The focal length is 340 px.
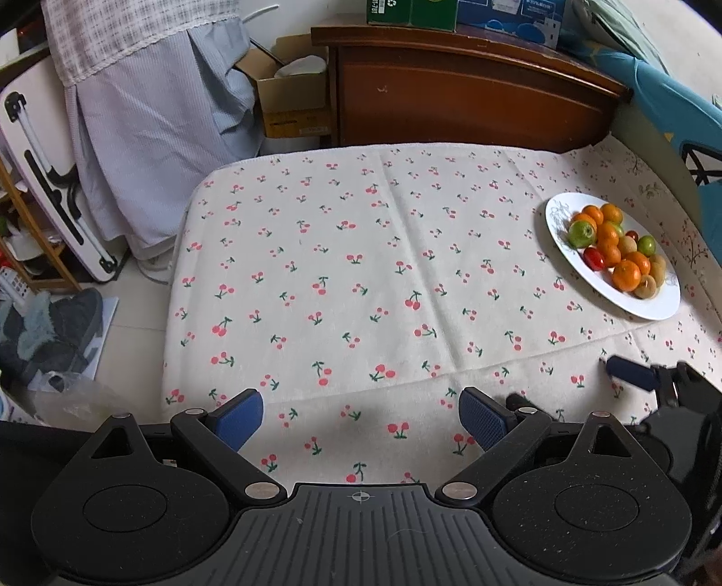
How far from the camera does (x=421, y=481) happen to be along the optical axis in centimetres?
19.2

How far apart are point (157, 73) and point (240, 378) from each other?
51.5 cm

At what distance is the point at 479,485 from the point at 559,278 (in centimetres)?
29.8

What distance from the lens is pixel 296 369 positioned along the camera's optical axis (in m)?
0.236

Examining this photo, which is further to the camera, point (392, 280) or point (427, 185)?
point (427, 185)

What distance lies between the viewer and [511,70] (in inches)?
13.84

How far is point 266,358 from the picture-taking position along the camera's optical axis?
24.0 centimetres

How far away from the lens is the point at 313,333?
253 mm

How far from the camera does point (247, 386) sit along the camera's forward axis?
0.742 feet

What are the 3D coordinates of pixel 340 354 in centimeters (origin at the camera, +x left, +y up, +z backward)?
(1.5, -3.1, -24.4)

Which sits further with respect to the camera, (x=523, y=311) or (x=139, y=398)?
(x=139, y=398)

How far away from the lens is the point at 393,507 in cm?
5.6

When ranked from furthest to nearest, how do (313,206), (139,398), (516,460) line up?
1. (139,398)
2. (313,206)
3. (516,460)

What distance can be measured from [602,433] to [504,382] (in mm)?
159

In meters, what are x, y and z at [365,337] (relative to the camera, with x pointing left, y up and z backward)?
(-0.002, -0.019, -0.252)

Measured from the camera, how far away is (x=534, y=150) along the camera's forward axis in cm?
45.3

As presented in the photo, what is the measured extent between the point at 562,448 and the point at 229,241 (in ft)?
1.030

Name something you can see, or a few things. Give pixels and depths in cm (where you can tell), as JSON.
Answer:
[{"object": "white plate", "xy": [659, 307]}, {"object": "cardboard box", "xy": [289, 104], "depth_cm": 52.5}, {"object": "cloth", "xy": [361, 271], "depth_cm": 29.0}]
